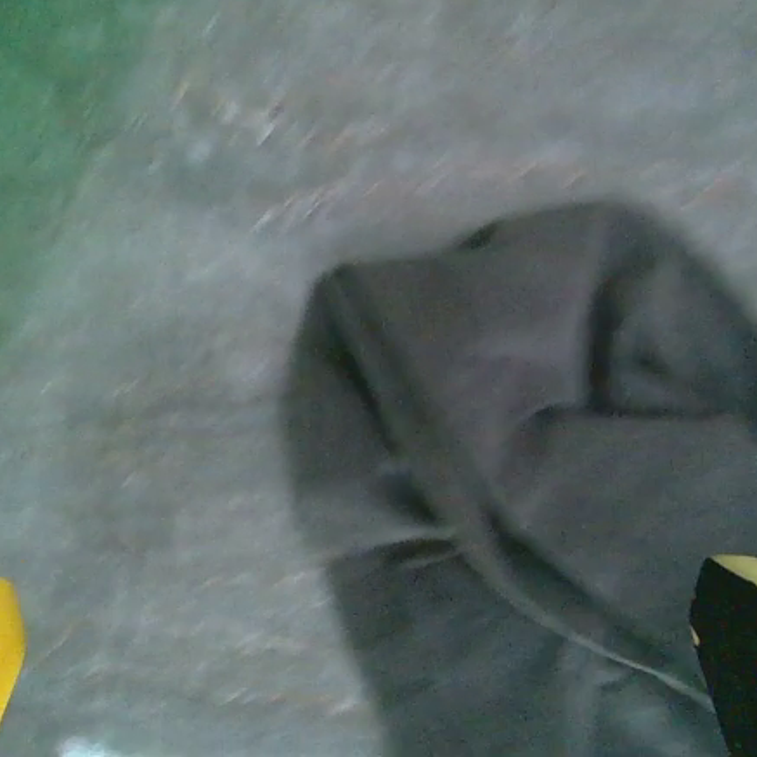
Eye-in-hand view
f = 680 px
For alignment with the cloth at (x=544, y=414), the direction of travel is right.
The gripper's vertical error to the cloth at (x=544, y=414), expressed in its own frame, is 7 centimeters down.
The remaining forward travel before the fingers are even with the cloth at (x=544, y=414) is 16 centimeters.
